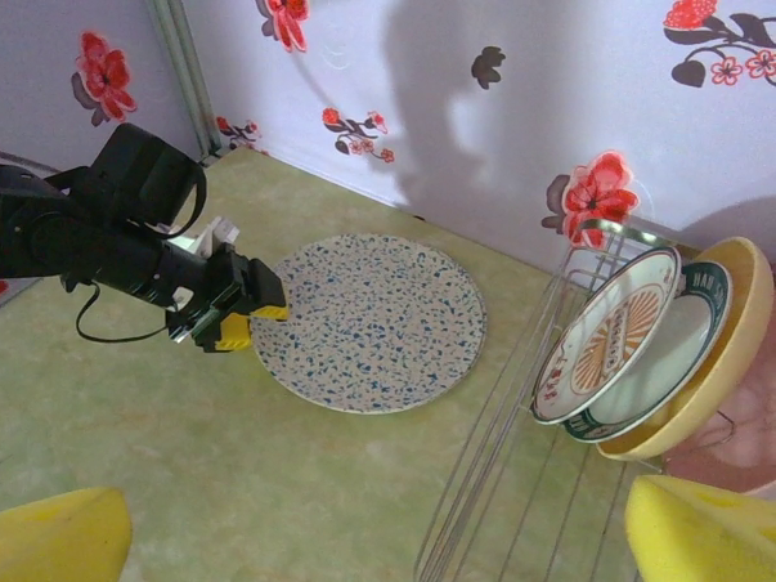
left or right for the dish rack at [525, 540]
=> Right.
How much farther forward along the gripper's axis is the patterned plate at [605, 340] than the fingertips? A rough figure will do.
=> 32 centimeters.
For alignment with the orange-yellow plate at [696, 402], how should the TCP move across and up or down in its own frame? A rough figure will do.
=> Right 21 centimeters, down 11 centimeters.
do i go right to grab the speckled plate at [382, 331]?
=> Yes.
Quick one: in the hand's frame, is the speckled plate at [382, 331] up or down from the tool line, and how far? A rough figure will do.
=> Down 18 centimeters.
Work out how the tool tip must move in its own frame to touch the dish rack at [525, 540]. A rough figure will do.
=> Right 13 centimeters, down 28 centimeters, forward 23 centimeters.
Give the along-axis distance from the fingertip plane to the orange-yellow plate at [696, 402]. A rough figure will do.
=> 19 centimeters.
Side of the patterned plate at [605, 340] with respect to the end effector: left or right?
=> Right.
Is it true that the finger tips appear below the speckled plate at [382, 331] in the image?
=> Yes.
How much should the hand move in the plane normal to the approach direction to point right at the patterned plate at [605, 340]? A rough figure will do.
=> Right 21 centimeters, down 13 centimeters.
